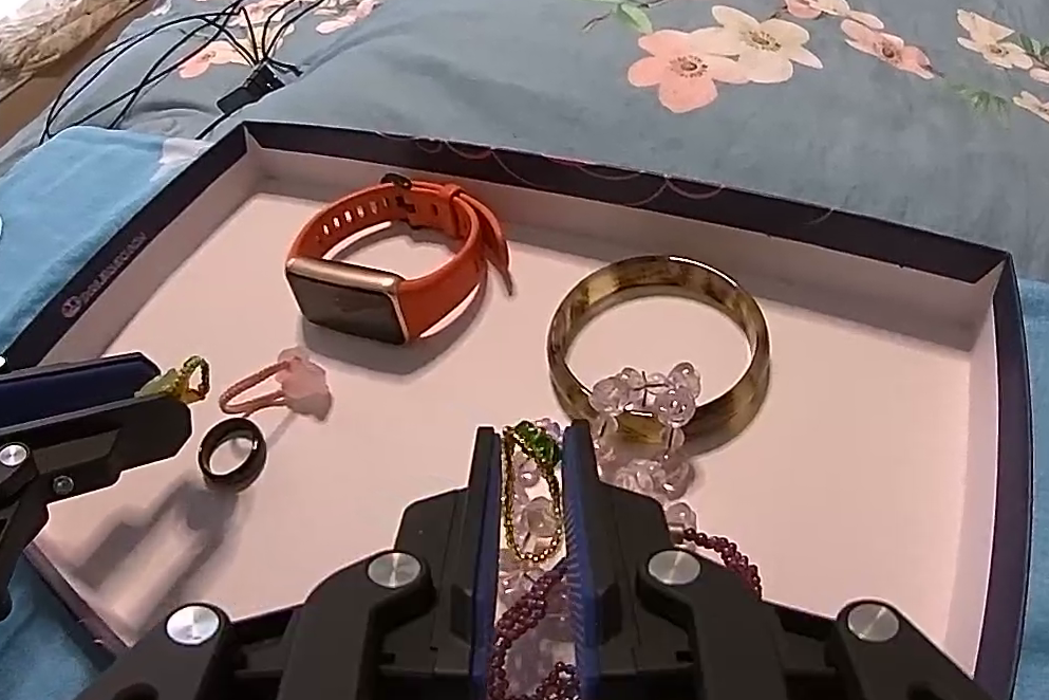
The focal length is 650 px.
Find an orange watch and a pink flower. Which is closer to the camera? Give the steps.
Orange watch: pixel (343, 296), depth ≈ 18.9 cm
Pink flower: pixel (678, 68), depth ≈ 40.0 cm
Compare the depths: 18.9 < 40.0
Closer: orange watch
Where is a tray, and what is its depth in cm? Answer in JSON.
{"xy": [878, 473], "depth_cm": 14.3}
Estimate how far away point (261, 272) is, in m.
0.233
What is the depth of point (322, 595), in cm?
7.2
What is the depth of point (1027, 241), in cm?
27.7
